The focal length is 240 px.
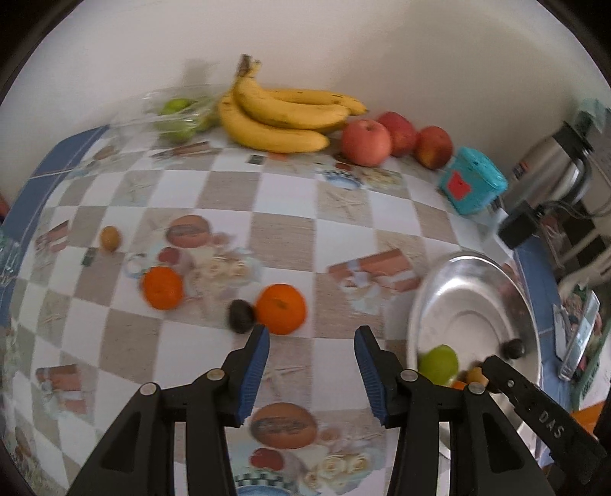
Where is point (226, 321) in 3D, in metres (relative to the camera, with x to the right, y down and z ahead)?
(-0.069, 0.044, 0.185)

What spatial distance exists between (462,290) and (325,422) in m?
0.211

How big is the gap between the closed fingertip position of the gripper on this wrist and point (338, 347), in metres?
0.072

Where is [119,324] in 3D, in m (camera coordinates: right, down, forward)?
(-0.176, 0.052, 0.160)

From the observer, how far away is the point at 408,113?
343 millimetres

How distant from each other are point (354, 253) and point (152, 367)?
21.9 cm

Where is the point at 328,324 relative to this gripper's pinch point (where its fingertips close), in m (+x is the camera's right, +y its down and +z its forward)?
(0.017, 0.013, 0.067)

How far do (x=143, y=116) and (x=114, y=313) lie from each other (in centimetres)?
35.2

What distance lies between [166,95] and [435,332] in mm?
558

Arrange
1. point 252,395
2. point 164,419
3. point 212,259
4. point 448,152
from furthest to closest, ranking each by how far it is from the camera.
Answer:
point 448,152 > point 212,259 > point 252,395 > point 164,419

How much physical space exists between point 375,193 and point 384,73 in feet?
0.794

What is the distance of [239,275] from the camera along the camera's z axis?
0.205 meters

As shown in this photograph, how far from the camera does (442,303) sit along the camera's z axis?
0.735 feet

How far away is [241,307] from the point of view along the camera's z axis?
171mm

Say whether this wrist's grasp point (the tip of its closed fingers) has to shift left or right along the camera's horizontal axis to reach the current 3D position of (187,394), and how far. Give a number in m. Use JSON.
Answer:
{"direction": "left", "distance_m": 0.044}

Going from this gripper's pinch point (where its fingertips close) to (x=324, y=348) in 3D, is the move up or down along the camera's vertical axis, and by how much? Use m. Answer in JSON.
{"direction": "down", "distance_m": 0.032}

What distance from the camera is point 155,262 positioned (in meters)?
0.195

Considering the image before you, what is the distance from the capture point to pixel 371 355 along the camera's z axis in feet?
0.300

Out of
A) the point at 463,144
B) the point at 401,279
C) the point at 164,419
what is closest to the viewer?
the point at 164,419

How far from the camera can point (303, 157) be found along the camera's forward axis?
295 mm

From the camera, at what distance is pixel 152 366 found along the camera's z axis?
0.152 m

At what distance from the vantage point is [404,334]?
20.4cm

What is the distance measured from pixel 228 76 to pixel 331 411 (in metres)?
0.494

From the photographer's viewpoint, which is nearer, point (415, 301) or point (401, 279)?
point (415, 301)

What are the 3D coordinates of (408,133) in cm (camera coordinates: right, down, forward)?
(15.6, -21.4, 30.3)

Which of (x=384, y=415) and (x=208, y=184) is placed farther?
(x=208, y=184)

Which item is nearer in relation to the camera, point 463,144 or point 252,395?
point 252,395
